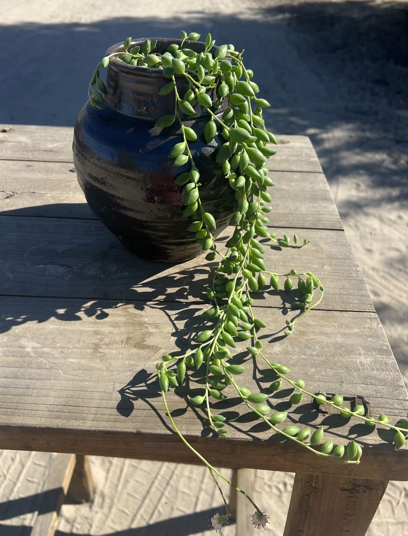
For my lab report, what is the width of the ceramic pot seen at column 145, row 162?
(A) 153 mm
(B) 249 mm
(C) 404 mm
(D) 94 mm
A
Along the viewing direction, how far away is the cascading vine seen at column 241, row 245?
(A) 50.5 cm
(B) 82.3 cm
B
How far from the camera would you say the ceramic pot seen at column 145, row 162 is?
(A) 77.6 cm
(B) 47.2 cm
A
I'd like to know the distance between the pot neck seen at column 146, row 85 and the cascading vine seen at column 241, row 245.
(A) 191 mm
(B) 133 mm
A
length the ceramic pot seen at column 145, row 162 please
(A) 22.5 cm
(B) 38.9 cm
A
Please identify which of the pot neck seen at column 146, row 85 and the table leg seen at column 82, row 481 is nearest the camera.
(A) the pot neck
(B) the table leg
A
